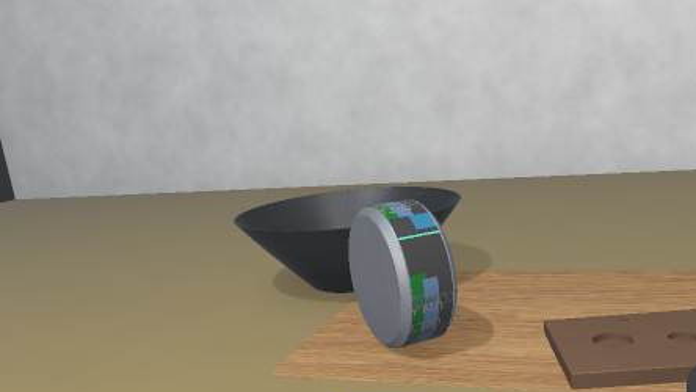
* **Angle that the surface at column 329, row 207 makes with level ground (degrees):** 51°
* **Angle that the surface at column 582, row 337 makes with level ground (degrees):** 0°
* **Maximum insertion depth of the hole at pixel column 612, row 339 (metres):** 0.004 metres
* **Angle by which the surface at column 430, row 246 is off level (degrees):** 58°
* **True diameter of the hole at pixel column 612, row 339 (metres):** 0.021 metres
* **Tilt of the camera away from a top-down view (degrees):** 81°
